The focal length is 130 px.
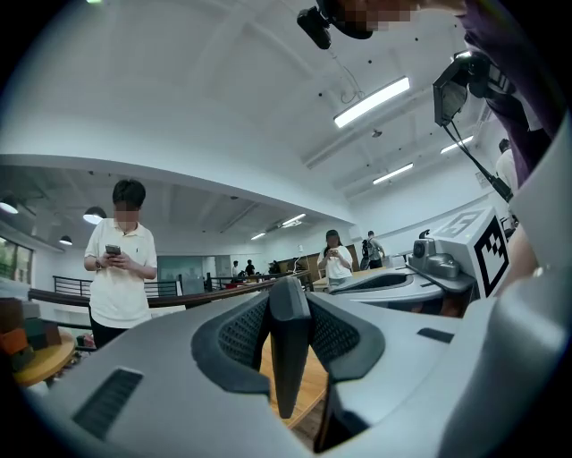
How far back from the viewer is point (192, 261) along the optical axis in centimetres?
543.3

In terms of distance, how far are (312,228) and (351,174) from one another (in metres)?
2.947

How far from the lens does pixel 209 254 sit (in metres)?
5.676

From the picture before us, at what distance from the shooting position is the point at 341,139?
2736 millimetres

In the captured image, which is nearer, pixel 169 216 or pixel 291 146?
pixel 291 146

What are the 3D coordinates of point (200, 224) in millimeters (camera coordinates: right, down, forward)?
(-3890, -136, 5628)

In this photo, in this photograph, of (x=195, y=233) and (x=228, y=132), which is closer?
(x=228, y=132)

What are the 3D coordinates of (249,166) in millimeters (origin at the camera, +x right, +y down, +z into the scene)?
(-558, -958, 1980)

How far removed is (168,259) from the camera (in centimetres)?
466.9

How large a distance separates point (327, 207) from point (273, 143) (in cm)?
211.3

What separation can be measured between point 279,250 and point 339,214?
12.342 ft

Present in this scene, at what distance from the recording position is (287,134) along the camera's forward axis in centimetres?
270.5

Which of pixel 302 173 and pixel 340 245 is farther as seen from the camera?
pixel 302 173

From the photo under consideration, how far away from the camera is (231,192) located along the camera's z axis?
1.730 m

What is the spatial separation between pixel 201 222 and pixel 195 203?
1.527 m

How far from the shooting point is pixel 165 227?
180.49 inches

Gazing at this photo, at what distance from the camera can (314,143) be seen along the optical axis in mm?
3043
